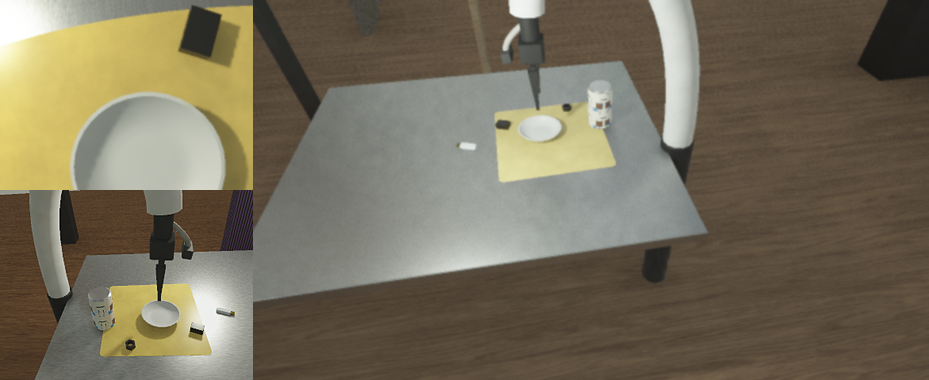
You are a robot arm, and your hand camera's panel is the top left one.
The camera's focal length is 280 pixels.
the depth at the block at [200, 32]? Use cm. Approx. 20.6 cm.
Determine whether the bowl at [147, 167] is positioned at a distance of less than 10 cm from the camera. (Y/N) N.
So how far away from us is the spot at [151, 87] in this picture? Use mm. Approx. 227 mm.
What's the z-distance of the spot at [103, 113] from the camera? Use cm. Approx. 20.9 cm.
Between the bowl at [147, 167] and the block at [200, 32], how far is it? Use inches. Approx. 4.5 in.
